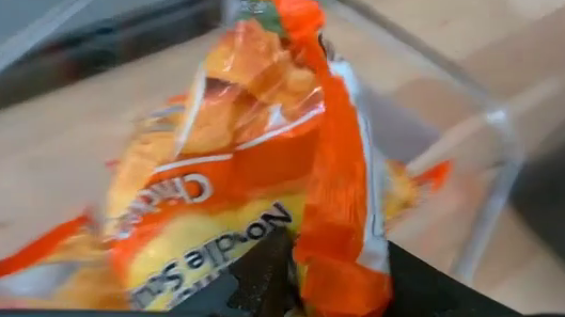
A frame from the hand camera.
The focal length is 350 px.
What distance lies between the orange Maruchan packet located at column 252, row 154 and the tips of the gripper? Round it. 0.03 meters
